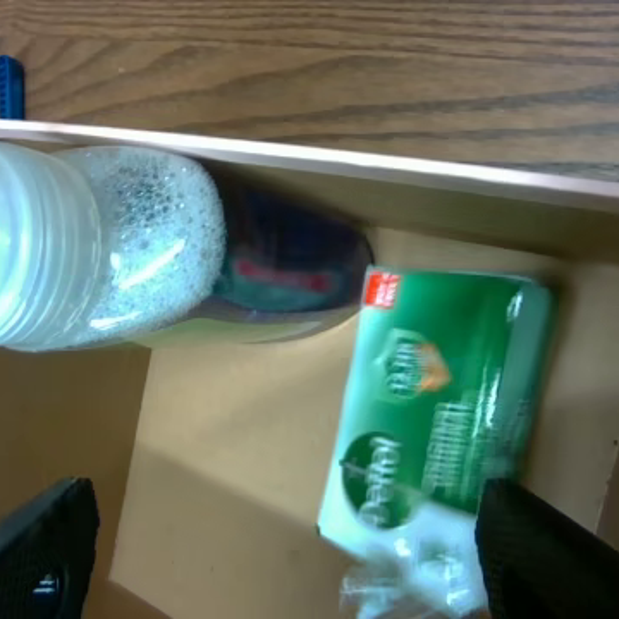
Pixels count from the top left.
Looking at the green packet, how wide is it? Best guess: 52 mm.
Give me the longest visible dimension of the green packet. Probably 82 mm.
Camera-to-green packet range? I'd say 155 mm.
